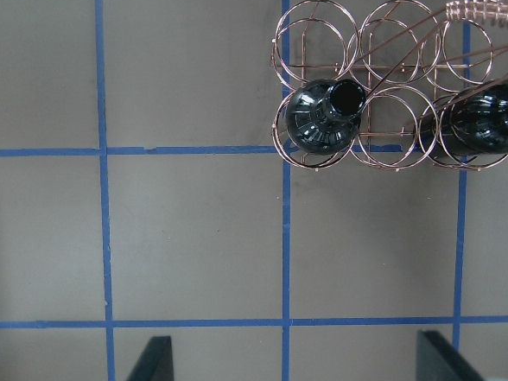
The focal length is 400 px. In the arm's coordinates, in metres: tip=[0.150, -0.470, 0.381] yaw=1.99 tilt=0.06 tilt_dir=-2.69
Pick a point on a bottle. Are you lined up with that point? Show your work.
Bottle: pixel (324, 108)
Where the gripper would land: (272, 226)
Gap right in the image ≈ 0.036 m
Gap up in the image ≈ 0.118 m
Image right, in the arm's axes = (cos(yaw), sin(yaw)) = (cos(1.99), sin(1.99)) = (-0.407, 0.913)
Image up, in the arm's axes = (-sin(yaw), cos(yaw)) = (-0.913, -0.407)
Move = gap right · image right + gap up · image up = 0.036 · (-0.407, 0.913) + 0.118 · (-0.913, -0.407) = (-0.122, -0.015) m
Goal = tip + move = (0.150, -0.470) + (-0.122, -0.015) = (0.028, -0.485) m
Distance to move = √((-0.122)² + (-0.015)²) = 0.123 m
Lined up (within 0.02 m)? 0.123 ≥ 0.02, so no
